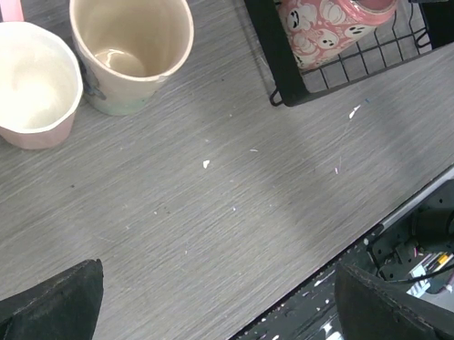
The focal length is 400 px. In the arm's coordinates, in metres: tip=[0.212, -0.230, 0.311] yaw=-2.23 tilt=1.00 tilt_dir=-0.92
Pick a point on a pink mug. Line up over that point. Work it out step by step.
Pink mug: pixel (325, 23)
Where the gripper would land: (116, 256)
Error right in the image ~ 0.186 m
Error up in the image ~ 0.238 m
Image right, in the arm's axes = (cos(yaw), sin(yaw)) = (cos(-2.23), sin(-2.23)) = (-0.612, -0.790)
Image up, in the arm's axes = (-sin(yaw), cos(yaw)) = (0.790, -0.612)
Move = error right * image right + error up * image up = 0.186 * (-0.612, -0.790) + 0.238 * (0.790, -0.612) = (0.074, -0.293) m
Target = tip + move = (0.212, -0.230) + (0.074, -0.293) = (0.286, -0.523) m
Distance to move = sqrt(0.074**2 + (-0.293)**2) = 0.302 m
Lined up already (within 0.02 m)? 0.302 >= 0.02, so no
